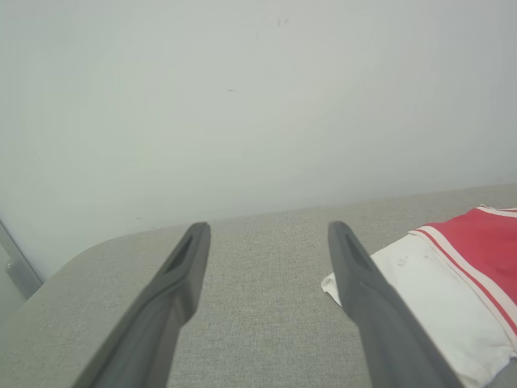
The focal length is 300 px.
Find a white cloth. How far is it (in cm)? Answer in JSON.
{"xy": [466, 333], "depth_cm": 20.4}
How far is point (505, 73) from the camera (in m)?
0.500
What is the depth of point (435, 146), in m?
0.568
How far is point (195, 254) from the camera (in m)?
0.086
